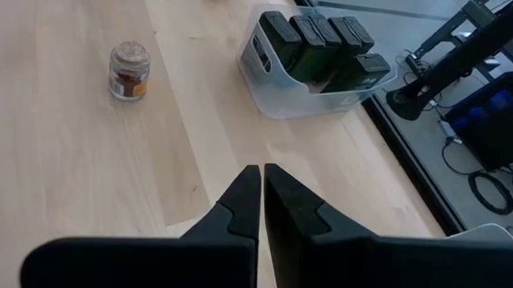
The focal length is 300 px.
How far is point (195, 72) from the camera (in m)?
0.395
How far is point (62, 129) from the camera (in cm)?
29.1
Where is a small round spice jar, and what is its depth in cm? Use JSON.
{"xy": [129, 55], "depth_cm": 29.7}
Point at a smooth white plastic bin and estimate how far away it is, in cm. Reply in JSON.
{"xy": [286, 100], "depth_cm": 35.6}
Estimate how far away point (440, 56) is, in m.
2.553
